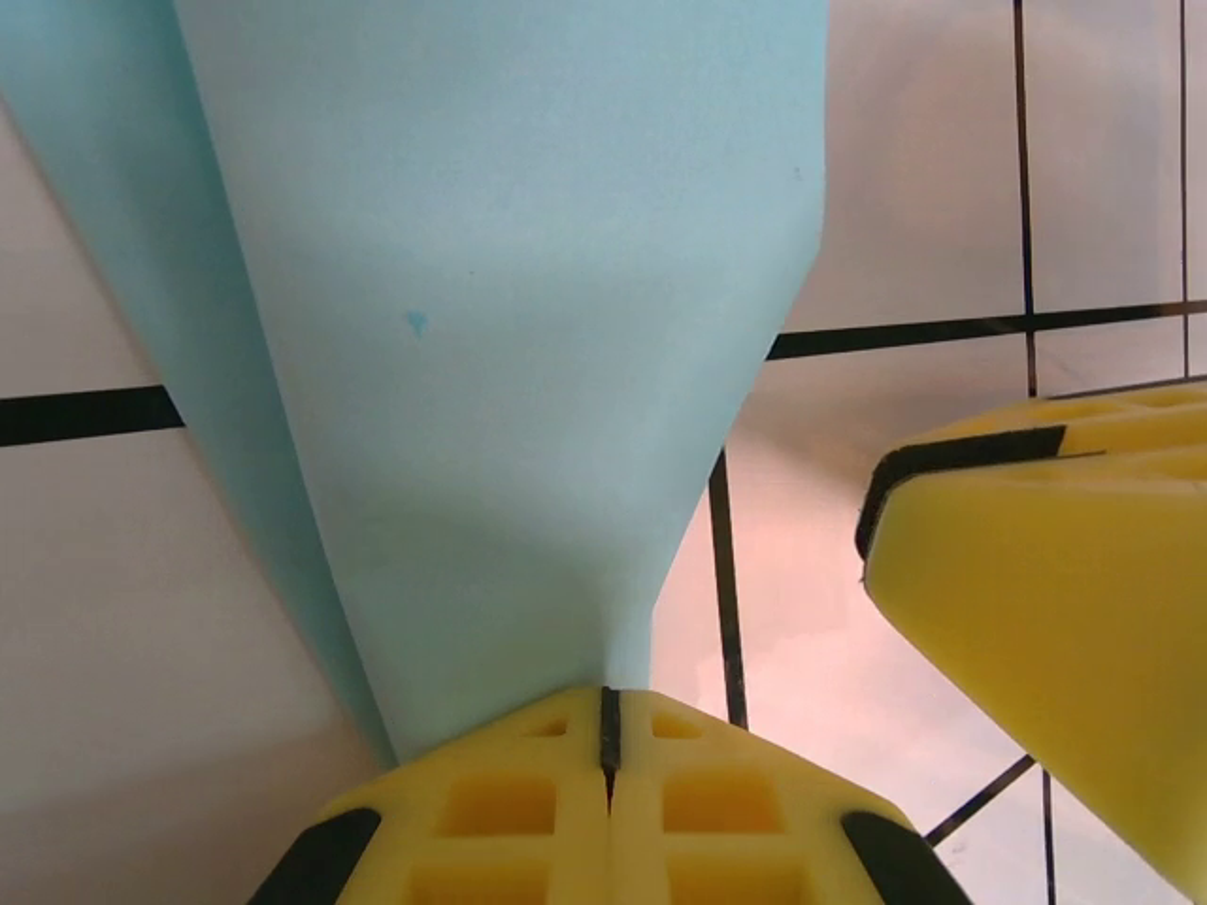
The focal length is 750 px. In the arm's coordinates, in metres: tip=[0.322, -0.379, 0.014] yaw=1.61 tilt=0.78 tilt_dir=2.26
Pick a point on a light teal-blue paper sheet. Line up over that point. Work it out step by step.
Light teal-blue paper sheet: pixel (99, 89)
Going straight down, the gripper lands at: (590, 718)
Error right in the picture ≈ -0.052 m
Error up in the picture ≈ 0.067 m
Picture right, in the arm's axes = (cos(yaw), sin(yaw)) = (cos(1.61), sin(1.61)) = (-0.039, 0.999)
Picture up, in the arm's axes = (-sin(yaw), cos(yaw)) = (-0.999, -0.039)
Move = error right × picture right + error up × picture up = -0.052 × (-0.039, 0.999) + 0.067 × (-0.999, -0.039) = (-0.065, -0.055) m
Target = tip + move = (0.322, -0.379) + (-0.065, -0.055) = (0.257, -0.434) m
Distance to move = √((-0.065)² + (-0.055)²) = 0.085 m
Lined up already (within 0.02 m)? 0.085 ≥ 0.02, so no
